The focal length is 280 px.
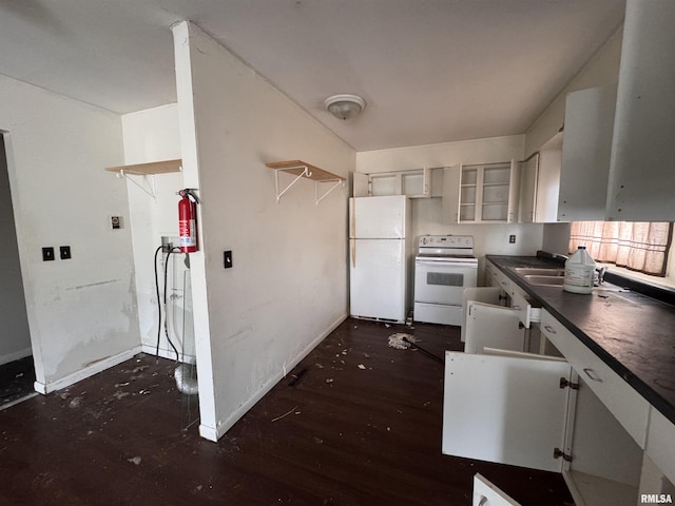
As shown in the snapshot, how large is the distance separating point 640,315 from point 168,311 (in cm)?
321

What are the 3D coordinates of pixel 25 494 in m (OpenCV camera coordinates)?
(-1.46, 1.14, 1.32)

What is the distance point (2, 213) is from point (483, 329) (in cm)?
419

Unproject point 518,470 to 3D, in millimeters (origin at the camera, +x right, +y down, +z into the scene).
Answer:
(921, 1109, 1427)

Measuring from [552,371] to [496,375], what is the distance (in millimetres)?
236

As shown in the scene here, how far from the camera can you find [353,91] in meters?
2.13

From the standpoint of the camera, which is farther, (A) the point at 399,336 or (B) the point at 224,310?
(A) the point at 399,336

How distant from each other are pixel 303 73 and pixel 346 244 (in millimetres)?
2138

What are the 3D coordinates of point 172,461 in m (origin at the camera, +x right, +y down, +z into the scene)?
(-0.88, 1.12, 1.50)

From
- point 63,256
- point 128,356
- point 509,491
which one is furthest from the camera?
point 128,356

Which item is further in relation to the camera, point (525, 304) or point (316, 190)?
point (316, 190)

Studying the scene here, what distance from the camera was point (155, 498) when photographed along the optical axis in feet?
4.25

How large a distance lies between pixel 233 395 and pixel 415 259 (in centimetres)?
262

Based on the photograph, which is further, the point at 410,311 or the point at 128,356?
the point at 410,311

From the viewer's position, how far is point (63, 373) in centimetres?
217

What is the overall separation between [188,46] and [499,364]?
217 cm

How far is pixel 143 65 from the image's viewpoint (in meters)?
1.73

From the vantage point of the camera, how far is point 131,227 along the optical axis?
2.62 meters

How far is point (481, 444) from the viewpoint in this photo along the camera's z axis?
1.41m

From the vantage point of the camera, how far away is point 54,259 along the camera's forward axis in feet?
6.89

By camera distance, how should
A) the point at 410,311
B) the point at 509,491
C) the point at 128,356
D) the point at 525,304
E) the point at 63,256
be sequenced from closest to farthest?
the point at 509,491 < the point at 525,304 < the point at 63,256 < the point at 128,356 < the point at 410,311

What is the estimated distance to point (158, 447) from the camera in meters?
1.59

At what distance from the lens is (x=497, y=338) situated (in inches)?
75.6
